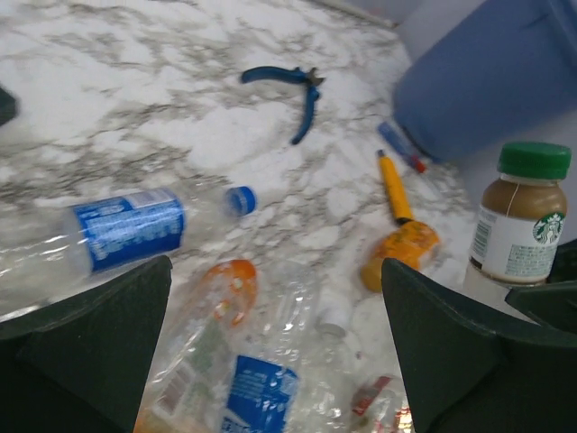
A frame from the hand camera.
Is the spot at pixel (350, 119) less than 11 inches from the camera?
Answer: No.
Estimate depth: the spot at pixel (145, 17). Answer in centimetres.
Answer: The depth is 40.5 centimetres.
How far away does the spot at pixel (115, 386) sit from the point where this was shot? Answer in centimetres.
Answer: Around 10.2 centimetres.
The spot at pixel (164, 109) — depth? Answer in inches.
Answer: Somewhere near 15.0 inches.
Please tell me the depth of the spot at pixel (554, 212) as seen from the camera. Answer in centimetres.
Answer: It's 22.8 centimetres away.
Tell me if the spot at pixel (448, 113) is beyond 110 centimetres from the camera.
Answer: No.
